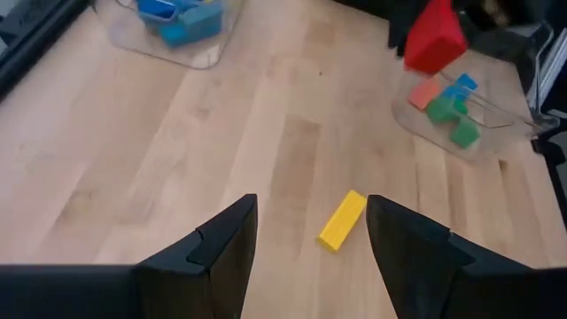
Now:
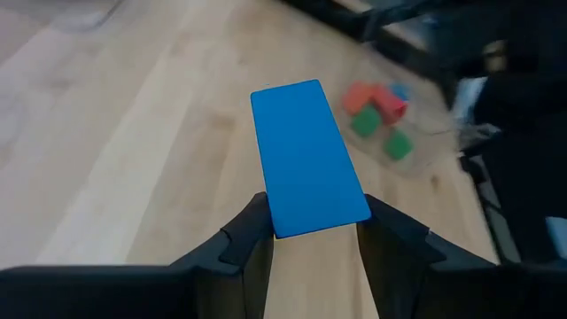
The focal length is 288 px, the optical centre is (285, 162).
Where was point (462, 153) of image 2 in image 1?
[535, 137]
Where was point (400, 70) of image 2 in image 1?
[469, 55]
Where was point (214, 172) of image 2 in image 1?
[309, 168]
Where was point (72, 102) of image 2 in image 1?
[212, 124]
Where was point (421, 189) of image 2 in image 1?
[487, 173]
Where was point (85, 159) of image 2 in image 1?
[226, 164]
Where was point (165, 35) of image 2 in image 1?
[261, 60]
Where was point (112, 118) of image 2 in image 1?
[237, 133]
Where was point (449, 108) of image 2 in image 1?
[525, 90]
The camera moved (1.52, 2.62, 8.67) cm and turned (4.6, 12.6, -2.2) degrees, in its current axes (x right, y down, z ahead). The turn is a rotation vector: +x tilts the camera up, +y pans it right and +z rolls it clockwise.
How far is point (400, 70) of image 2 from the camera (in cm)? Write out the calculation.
Same point in image 1: (469, 55)
Lens distortion: small
Corrected for the turn = (469, 55) rotated by (-4.6, -12.6, 2.2) degrees = (390, 95)
Disparity in y = 95 - 70 = 25 px
Pixels from centre = 95 - 162 = -67 px
Depth = (focal length * move down - pixels from centre * move ahead) / disparity = (288 * 2.62 - (-67) * 8.67) / 25 = (754.56 - (-580.89)) / 25 = 1335.45 / 25 = 53.4 cm
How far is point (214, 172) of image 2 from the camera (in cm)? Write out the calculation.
Same point in image 1: (309, 168)
Lens distortion: small
Corrected for the turn = (309, 168) rotated by (-4.6, -12.6, 2.2) degrees = (245, 191)
Disparity in x = 245 - 214 = 31 px
Pixels from centre = 245 - 285 = -40 px
Depth = (focal length * move right - pixels from centre * move ahead) / disparity = (288 * 1.52 - (-40) * 8.67) / 31 = (437.76 - (-346.8)) / 31 = 784.56 / 31 = 25.3 cm
